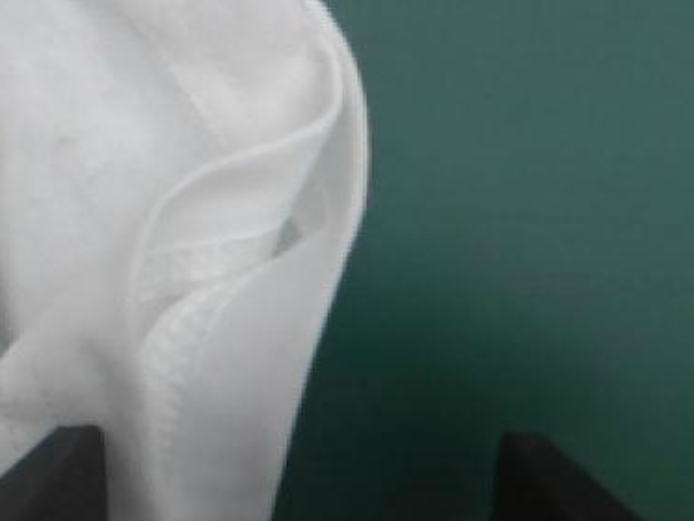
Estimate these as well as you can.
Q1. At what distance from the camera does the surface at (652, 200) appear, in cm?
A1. 13.3 cm

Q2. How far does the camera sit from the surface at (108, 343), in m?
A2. 0.115 m

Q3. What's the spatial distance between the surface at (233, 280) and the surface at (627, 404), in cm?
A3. 6.0 cm

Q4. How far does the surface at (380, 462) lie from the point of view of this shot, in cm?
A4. 13.4 cm

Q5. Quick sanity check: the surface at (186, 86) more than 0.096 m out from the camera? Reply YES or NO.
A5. YES

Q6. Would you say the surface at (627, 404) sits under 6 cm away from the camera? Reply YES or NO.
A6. NO

